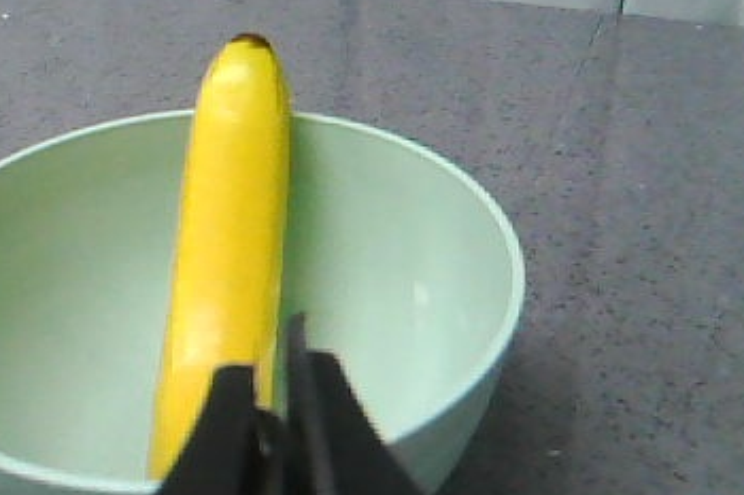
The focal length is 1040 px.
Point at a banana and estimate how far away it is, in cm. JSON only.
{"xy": [234, 188], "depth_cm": 36.7}
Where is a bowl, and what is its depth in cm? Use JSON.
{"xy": [26, 285], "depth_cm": 39.1}
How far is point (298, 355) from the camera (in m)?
0.115
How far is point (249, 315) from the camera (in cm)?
34.7
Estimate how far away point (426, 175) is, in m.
0.374
